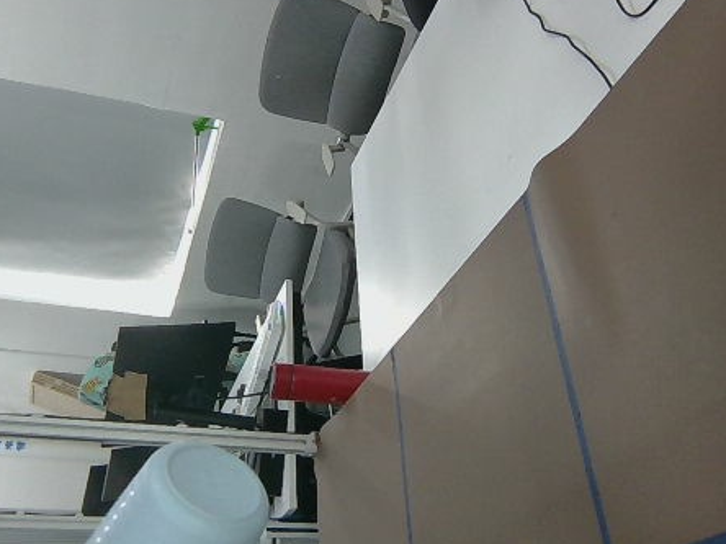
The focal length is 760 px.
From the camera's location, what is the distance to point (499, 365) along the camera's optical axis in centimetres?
84.3

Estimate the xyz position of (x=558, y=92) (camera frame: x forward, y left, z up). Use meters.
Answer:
(0.990, -0.260, 0.239)

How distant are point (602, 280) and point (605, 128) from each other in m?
0.146

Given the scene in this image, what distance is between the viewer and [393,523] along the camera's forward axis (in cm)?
106.9

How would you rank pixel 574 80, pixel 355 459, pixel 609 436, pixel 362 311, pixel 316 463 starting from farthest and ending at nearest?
pixel 362 311 > pixel 316 463 > pixel 355 459 > pixel 574 80 > pixel 609 436

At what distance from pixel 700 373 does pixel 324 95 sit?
7.087ft

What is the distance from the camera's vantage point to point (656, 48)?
2.130 feet

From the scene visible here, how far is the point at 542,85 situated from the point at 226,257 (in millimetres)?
2312

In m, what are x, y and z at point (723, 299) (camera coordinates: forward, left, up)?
(0.548, -0.263, -0.020)

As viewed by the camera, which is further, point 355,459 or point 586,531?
point 355,459

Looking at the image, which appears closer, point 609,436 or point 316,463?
point 609,436

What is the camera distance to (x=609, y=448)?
651mm

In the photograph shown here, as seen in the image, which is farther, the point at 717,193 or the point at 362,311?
the point at 362,311

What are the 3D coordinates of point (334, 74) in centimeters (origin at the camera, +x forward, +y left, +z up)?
(253.4, 9.7, 67.1)

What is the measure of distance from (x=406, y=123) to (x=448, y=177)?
0.905ft

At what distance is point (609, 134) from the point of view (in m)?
0.700

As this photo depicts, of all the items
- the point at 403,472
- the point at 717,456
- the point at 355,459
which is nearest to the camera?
the point at 717,456

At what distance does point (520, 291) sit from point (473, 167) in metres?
0.427

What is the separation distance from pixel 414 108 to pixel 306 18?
1.101 m

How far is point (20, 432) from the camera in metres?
1.281

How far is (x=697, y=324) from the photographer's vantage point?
57.0 cm

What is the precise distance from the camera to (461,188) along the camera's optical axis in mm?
1232

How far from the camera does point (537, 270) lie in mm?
792
